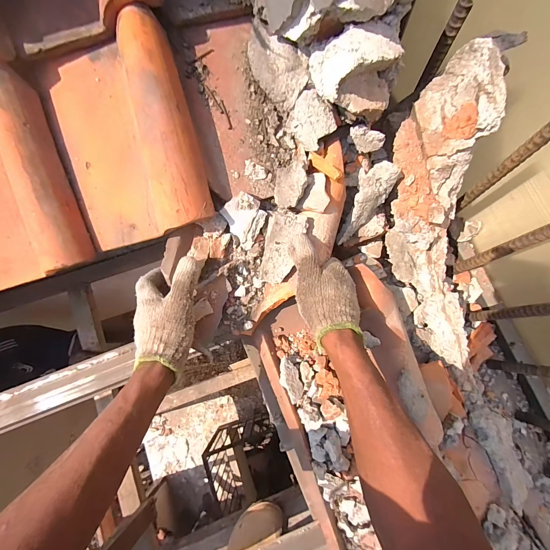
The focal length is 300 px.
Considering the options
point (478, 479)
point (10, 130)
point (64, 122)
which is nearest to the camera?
point (10, 130)

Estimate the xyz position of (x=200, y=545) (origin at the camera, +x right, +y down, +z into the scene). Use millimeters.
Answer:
(-181, 660, 721)

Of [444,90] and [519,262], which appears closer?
[444,90]

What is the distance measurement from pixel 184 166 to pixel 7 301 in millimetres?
1375

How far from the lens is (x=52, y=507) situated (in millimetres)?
231

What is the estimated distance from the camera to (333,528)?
478mm

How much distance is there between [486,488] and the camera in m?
0.533

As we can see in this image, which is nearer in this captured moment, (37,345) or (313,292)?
(313,292)

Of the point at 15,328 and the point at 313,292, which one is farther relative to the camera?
the point at 15,328

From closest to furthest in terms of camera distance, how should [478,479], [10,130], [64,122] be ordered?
1. [10,130]
2. [64,122]
3. [478,479]

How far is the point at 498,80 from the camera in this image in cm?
35.8

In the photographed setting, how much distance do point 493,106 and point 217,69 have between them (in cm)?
35.2

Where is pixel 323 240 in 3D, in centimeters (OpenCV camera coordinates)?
(6.6, -4.7, 40.2)

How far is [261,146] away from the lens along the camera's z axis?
15.85 inches

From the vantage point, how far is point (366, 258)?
0.513m

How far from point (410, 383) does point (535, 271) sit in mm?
355

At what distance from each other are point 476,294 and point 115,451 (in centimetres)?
67.3

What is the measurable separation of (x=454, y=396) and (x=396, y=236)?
0.944ft

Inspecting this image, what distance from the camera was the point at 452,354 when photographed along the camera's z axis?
0.500 metres

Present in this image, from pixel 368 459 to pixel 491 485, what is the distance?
42.9 cm

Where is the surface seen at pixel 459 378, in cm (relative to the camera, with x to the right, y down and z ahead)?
(31.9, 17.9, 50.9)

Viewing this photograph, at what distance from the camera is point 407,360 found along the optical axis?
436 millimetres

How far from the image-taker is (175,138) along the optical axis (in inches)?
13.42
